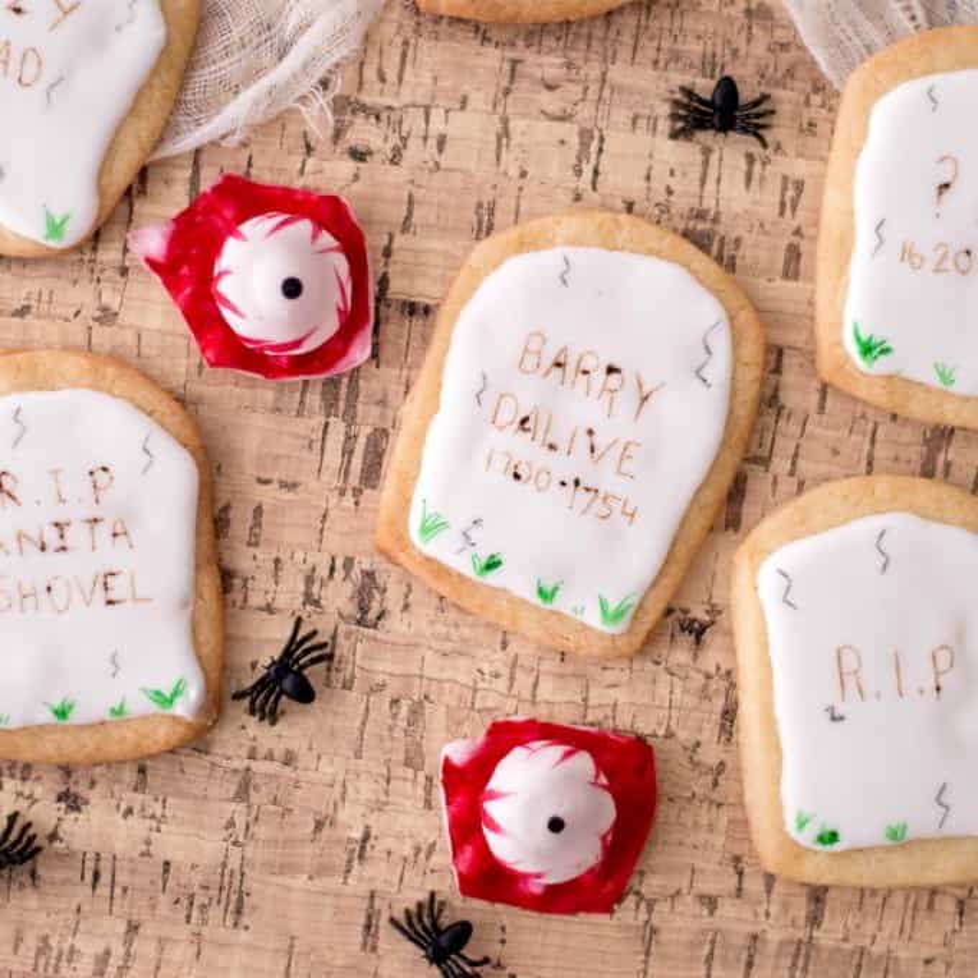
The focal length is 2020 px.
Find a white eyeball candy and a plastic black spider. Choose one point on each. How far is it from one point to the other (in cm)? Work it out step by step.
White eyeball candy: pixel (282, 284), depth ≈ 42.3 cm
Plastic black spider: pixel (719, 112), depth ≈ 43.7 cm
Difference in the image plane ≈ 10.1 cm
Depth difference = 43.7 - 42.3 = 1.4 cm
Straight-line distance = √(difference in the image plane² + depth difference²) = √(10.1² + 1.4²) = 10.2 cm
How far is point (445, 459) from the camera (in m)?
0.44
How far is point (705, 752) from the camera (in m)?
0.45
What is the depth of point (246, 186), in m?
0.44
